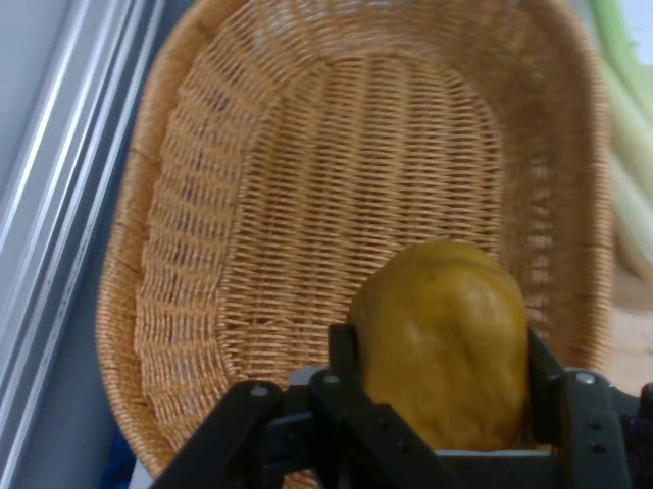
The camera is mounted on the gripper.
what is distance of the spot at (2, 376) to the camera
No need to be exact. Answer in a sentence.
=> Along the camera's viewing axis, the spot at (2, 376) is 36 centimeters out.
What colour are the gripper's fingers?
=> The gripper's fingers are black.
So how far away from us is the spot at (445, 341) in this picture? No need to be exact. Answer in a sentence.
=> The spot at (445, 341) is at a depth of 15 centimeters.
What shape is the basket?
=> The basket is a rounded oblong.
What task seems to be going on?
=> Moving a held item over a basket.
